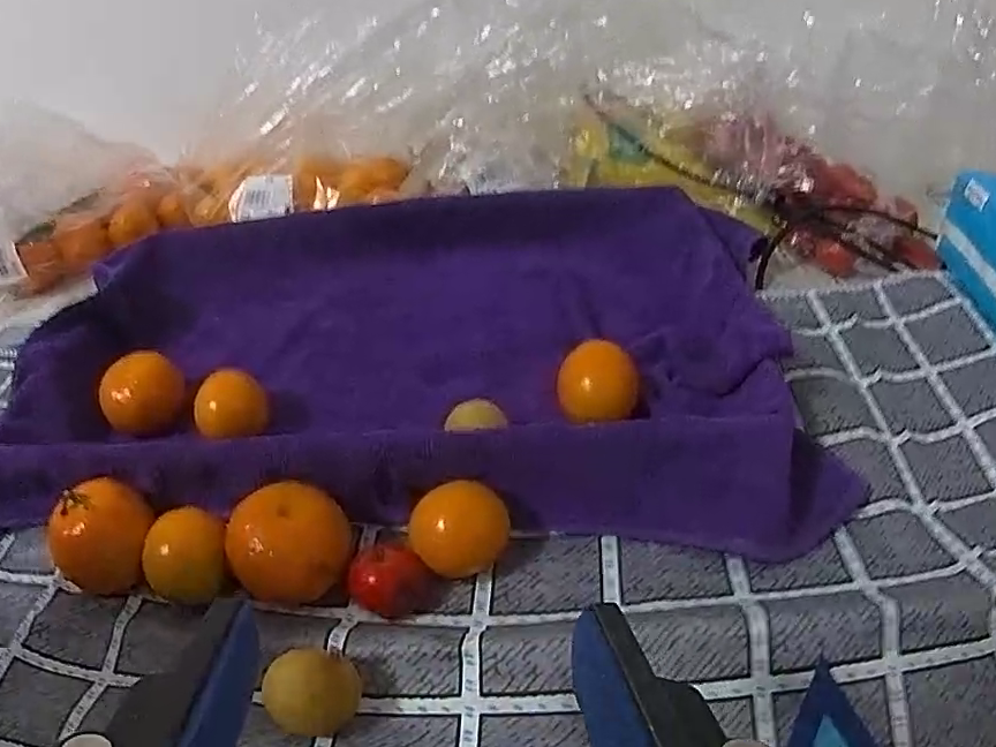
distance from camera to the purple towel (cm) ... 37.4
direct distance the checked cloth at (x=978, y=575)–the red tomato at (x=390, y=578) (cm) ... 19.7
the red tomato physical width (cm) ... 2.8
the yellow fruit range from camera (cm) ... 19.0
